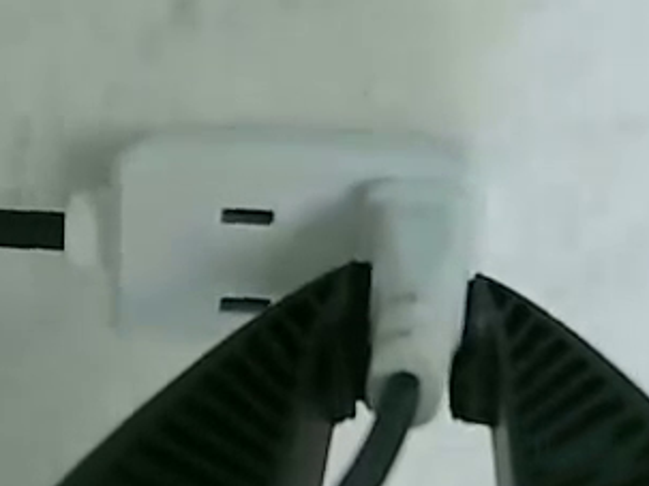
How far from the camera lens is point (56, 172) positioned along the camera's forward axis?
0.159m

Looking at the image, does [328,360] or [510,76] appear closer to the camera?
[328,360]

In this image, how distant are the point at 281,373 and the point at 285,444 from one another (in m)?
0.012

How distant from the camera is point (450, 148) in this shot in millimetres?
151

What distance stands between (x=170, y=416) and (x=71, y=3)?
76 millimetres

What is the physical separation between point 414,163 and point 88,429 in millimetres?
69

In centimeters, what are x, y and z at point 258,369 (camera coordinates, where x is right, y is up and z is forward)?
(-0.8, -1.5, 11.5)

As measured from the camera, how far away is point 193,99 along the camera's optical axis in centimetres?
15.5

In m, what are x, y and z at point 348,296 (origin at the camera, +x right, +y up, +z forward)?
(0.003, -0.007, 0.128)

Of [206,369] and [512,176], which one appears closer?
[206,369]

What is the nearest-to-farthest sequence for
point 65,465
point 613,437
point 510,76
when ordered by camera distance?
point 613,437 < point 510,76 < point 65,465

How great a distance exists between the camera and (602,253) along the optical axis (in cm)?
15.2

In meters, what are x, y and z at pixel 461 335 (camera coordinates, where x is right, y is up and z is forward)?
(0.018, -0.012, 0.127)

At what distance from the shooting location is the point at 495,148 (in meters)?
0.151

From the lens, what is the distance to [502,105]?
0.487 feet

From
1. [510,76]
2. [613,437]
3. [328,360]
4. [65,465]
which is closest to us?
[613,437]

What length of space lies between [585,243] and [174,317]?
0.216 feet

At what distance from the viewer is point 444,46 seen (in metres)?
0.147

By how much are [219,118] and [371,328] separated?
1.82 inches

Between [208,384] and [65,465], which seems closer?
[208,384]

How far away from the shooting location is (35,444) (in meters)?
0.168

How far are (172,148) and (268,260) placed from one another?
2.3 centimetres

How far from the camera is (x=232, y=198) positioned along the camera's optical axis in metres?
0.152
